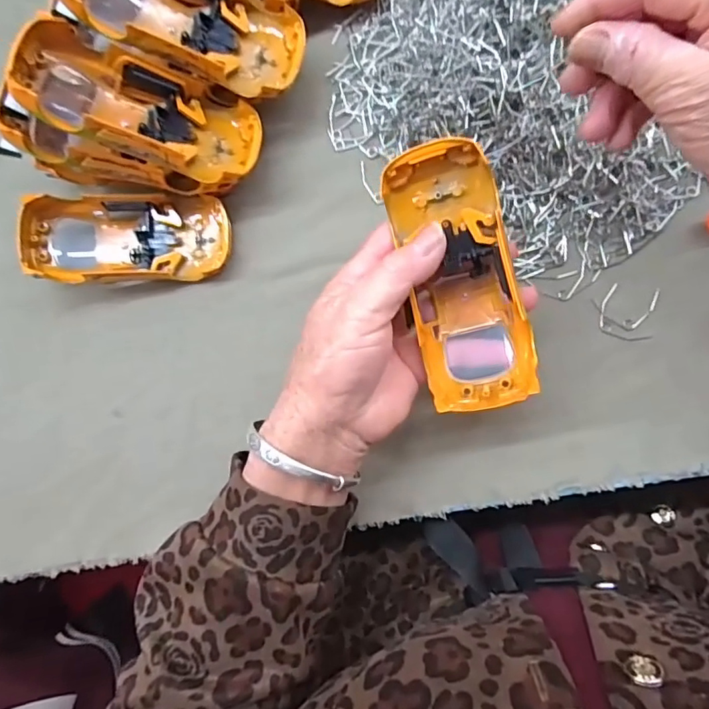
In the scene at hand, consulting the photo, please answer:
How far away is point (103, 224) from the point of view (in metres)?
0.358

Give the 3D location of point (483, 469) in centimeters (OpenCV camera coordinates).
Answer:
(7.7, 6.9, 31.6)

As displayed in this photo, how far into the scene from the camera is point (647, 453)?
0.303m

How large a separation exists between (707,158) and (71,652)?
860mm

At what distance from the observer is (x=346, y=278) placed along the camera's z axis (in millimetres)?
261

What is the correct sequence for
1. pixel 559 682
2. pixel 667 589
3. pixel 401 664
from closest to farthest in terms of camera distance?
pixel 559 682 → pixel 401 664 → pixel 667 589

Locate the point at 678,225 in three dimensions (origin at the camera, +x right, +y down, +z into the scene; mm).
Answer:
(184, -73, 300)

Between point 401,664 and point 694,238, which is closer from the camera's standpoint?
point 401,664

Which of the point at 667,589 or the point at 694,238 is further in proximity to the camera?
the point at 667,589

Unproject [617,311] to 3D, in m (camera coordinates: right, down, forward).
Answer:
(0.153, -0.025, 0.306)

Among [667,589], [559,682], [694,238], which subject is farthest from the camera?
[667,589]

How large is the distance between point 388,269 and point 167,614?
211 millimetres

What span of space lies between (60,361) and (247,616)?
0.730 ft

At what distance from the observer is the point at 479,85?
298 millimetres

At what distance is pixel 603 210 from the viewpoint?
12.03 inches

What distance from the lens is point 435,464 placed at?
1.053 ft

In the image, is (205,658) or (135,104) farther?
(135,104)

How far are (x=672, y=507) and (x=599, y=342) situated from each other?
6.43 inches

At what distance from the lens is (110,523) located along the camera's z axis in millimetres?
365

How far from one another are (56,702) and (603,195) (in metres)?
0.769

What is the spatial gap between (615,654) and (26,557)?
0.370 metres

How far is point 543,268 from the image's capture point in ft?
1.026

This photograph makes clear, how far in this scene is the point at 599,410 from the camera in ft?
1.008
